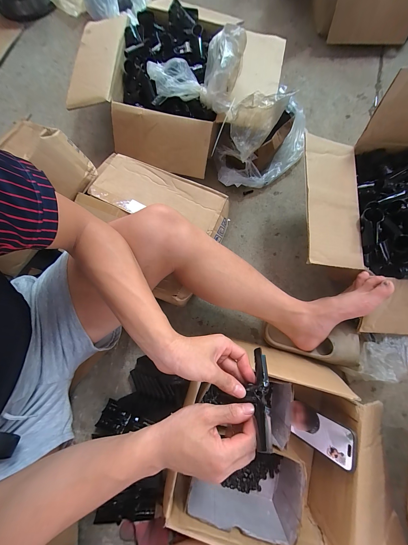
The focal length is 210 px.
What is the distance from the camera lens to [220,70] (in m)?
0.47

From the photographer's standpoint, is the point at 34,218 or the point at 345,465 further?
the point at 345,465

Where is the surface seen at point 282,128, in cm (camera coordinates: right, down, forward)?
(21.2, -38.9, 56.8)

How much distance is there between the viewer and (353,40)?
26.72 inches

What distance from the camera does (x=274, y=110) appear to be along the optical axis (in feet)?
1.44

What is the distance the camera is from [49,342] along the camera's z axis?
39.9 cm

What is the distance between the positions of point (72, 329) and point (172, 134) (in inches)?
20.33

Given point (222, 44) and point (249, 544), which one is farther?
point (222, 44)

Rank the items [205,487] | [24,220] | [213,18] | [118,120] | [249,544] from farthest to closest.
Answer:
1. [213,18]
2. [118,120]
3. [205,487]
4. [249,544]
5. [24,220]

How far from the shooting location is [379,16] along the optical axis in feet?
2.08

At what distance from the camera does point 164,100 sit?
0.55 meters

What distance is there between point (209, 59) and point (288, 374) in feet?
2.37

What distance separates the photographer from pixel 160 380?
0.51 meters

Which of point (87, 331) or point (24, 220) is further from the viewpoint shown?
point (87, 331)

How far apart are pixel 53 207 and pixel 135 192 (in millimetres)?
266

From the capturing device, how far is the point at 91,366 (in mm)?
547

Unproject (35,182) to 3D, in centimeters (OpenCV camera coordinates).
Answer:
(-19.3, -10.4, 24.2)

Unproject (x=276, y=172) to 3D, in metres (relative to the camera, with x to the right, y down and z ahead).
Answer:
(0.209, -0.288, 0.608)

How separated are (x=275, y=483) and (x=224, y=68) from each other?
0.94 meters

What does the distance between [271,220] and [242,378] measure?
45.0 cm

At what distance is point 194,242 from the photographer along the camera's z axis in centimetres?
39.0

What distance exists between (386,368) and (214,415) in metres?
0.44

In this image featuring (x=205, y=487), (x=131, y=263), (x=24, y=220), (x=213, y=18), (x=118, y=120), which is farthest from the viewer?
(x=213, y=18)
